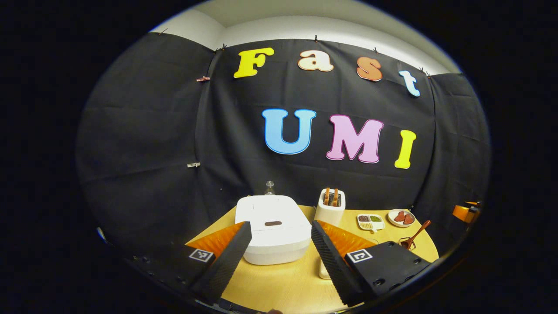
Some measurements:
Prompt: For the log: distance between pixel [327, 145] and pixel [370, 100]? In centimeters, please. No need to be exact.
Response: 44 cm

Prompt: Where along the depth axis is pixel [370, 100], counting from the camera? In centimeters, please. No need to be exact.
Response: 64 cm

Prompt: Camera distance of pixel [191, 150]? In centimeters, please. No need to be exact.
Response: 83 cm

